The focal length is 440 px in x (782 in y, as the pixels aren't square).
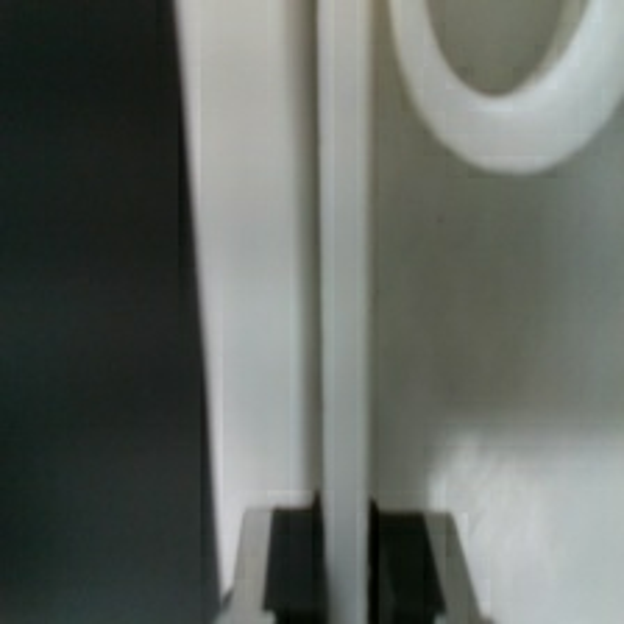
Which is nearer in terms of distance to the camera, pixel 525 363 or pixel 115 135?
pixel 525 363

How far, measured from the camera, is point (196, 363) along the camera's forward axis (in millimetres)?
122

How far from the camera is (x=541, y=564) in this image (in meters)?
0.106

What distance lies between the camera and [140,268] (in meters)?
0.124

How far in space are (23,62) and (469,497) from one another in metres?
0.138

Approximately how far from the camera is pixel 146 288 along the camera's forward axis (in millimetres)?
125

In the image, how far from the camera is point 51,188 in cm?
12.9

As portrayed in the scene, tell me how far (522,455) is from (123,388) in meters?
0.110

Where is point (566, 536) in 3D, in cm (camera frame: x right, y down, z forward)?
(5.9, 3.0, 10.3)

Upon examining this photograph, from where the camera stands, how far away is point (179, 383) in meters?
0.126

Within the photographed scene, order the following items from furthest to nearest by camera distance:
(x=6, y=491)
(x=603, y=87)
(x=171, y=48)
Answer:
(x=6, y=491) > (x=171, y=48) > (x=603, y=87)

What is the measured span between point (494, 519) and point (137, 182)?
105 mm

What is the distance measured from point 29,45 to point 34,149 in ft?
0.053

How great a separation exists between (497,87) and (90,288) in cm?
11.3

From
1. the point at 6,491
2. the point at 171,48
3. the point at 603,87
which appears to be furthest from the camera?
the point at 6,491

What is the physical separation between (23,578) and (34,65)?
100 millimetres

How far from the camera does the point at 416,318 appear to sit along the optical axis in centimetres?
9.8

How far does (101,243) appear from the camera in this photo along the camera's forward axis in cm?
12.7

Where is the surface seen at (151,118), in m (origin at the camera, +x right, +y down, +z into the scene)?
(-0.044, -0.028, 0.117)

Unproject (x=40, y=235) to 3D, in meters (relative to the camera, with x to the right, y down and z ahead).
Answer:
(-0.082, -0.012, 0.132)

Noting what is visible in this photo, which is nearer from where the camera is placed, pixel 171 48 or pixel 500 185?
pixel 500 185

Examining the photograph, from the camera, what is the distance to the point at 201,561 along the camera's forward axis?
0.133 meters

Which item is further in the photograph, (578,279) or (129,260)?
(129,260)
